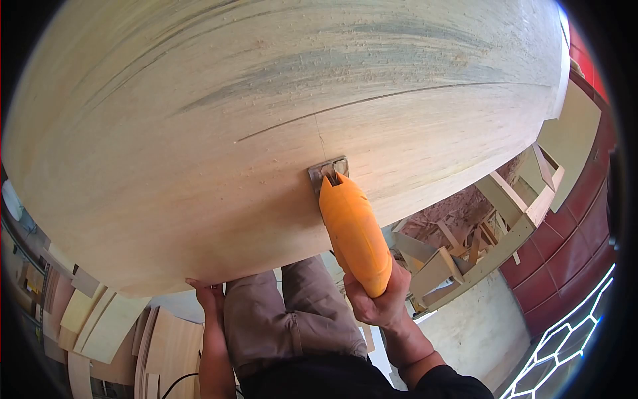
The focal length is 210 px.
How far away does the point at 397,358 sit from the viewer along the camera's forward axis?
293 millimetres

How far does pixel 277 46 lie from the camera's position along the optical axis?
0.579 feet

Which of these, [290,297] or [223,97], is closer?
[223,97]

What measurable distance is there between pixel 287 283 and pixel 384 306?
1.425 ft

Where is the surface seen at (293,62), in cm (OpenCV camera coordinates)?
(-1.8, -15.1, 19.4)

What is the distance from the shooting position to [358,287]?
0.749 ft

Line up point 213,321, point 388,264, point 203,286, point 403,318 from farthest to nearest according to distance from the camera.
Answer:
1. point 203,286
2. point 213,321
3. point 403,318
4. point 388,264

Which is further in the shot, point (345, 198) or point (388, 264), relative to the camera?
point (345, 198)

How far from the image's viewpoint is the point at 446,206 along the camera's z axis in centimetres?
179.1

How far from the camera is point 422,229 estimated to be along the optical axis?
1.96 meters

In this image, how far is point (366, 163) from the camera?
0.33m

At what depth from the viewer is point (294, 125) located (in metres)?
0.25

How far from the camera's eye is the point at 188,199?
0.29 m

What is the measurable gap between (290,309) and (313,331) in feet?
0.38

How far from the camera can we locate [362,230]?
21.4 centimetres

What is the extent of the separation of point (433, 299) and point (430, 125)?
4.861ft

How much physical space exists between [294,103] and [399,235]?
5.590 ft

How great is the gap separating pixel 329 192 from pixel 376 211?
21.2 centimetres

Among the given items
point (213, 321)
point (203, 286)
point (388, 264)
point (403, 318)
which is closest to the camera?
point (388, 264)

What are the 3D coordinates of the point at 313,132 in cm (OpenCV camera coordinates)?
(0.4, -8.7, 26.7)

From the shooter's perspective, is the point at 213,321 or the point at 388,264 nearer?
the point at 388,264

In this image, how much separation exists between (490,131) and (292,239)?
0.58 metres

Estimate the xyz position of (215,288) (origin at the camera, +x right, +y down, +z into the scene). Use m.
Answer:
(-0.277, 0.269, 0.514)
